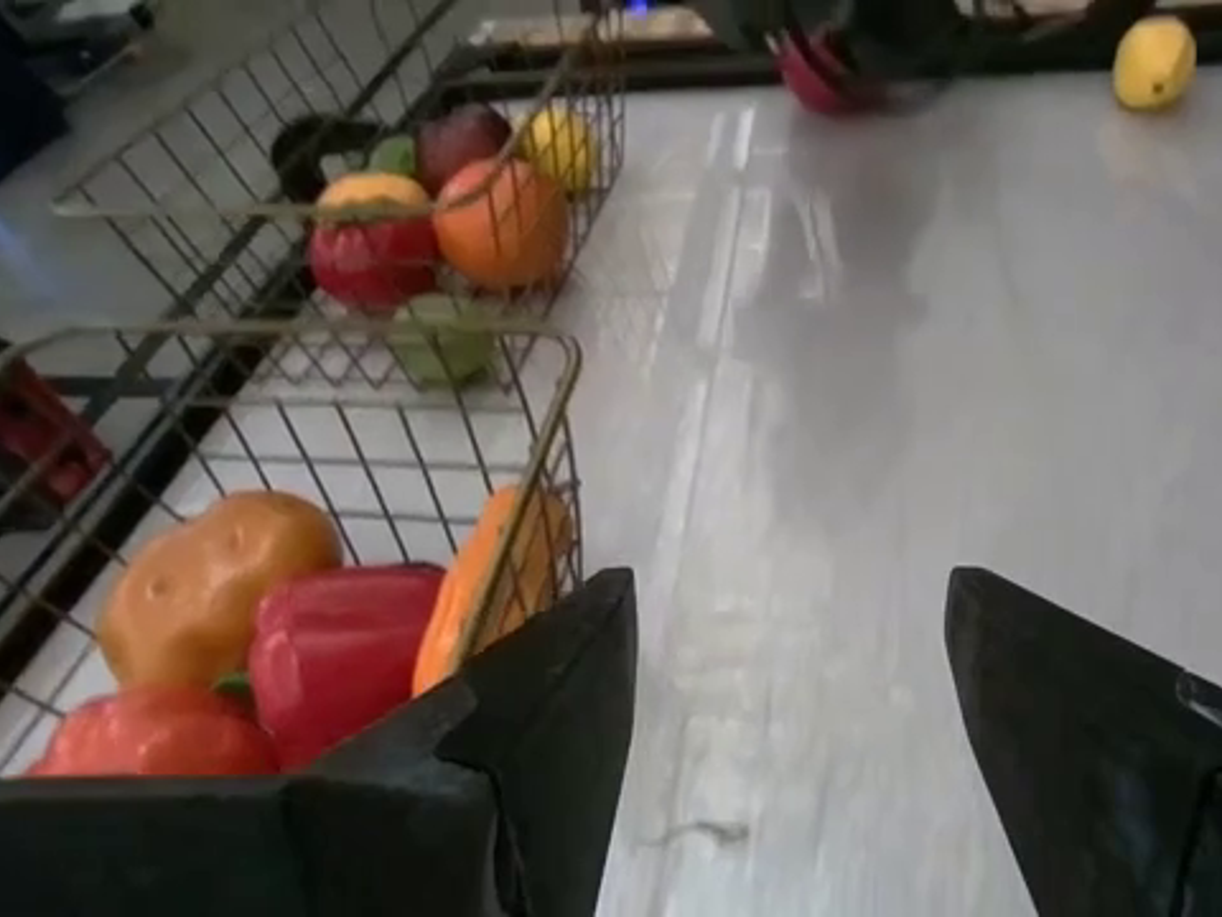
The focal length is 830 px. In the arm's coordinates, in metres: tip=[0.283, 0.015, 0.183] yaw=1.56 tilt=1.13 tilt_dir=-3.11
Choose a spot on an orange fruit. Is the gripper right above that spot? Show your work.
Orange fruit: at (500, 217)
Where the gripper would land: below the image
Offset right in the image: about -0.141 m
Offset up in the image: about 0.346 m
Image right, in the arm's axes = (cos(yaw), sin(yaw)) = (cos(1.56), sin(1.56)) = (0.011, 1.000)
Image up, in the arm's axes = (-sin(yaw), cos(yaw)) = (-1.000, 0.011)
Move = offset right * image right + offset up * image up = -0.141 * (0.011, 1.000) + 0.346 * (-1.000, 0.011) = (-0.348, -0.137) m
Goal = tip + move = (0.283, 0.015) + (-0.348, -0.137) = (-0.065, -0.122) m
Length of the move = sqrt((-0.348)^2 + (-0.137)^2) = 0.374 m
Lined up (within 0.02 m)? 0.374 >= 0.02, so no
